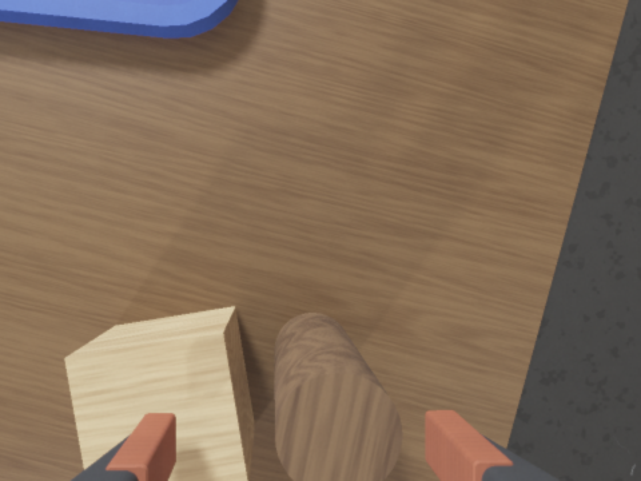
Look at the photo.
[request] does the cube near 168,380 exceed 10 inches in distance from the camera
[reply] No
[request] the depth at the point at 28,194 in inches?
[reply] 7.7
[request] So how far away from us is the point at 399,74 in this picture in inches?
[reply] 8.2
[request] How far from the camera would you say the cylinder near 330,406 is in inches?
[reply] 4.9
